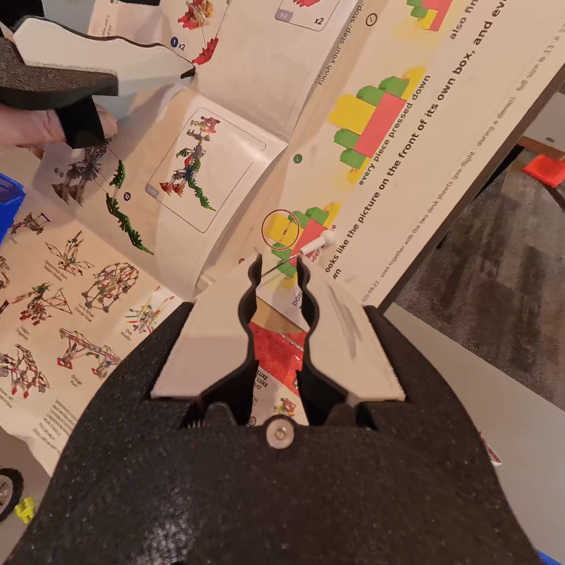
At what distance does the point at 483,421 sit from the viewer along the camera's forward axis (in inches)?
12.87

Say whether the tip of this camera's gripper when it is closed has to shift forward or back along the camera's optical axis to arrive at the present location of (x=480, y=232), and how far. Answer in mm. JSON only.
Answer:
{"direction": "forward", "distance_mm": 1508}

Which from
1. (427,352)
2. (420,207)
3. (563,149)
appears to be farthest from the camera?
(563,149)

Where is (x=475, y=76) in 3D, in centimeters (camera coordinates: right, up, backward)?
(10.6, 11.2, -13.0)

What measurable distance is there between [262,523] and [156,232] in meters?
0.189

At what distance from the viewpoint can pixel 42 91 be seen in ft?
0.403

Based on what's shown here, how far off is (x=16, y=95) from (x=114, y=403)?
165 millimetres

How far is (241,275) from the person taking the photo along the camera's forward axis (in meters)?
0.112

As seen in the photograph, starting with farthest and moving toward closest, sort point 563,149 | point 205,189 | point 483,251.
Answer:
point 483,251, point 563,149, point 205,189

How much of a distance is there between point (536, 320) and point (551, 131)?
37.85 inches

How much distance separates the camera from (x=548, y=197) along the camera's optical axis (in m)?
1.988

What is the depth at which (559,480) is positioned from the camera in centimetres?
30.0

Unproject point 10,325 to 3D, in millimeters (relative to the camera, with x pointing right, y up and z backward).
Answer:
(-223, -35, -194)

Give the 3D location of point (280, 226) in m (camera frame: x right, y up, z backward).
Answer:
(-0.001, 0.042, -0.177)

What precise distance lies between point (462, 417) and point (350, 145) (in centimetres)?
15.7

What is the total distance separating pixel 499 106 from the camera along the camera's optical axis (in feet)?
0.416

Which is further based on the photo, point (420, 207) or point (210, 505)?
point (420, 207)

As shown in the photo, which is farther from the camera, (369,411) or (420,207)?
(420,207)

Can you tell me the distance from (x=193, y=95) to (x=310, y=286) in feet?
0.612

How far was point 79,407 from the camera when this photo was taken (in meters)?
0.178

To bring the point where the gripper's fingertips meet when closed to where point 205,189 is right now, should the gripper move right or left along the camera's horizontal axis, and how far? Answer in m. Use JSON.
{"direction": "left", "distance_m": 0.057}

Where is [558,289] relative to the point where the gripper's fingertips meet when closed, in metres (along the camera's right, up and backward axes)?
(1.700, -0.059, -1.308)

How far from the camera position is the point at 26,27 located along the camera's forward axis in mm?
121

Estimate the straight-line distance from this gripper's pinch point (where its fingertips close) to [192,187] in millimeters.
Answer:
92

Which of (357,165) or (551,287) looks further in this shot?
(551,287)

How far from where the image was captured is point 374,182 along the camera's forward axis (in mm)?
152

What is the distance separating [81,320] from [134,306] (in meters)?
0.046
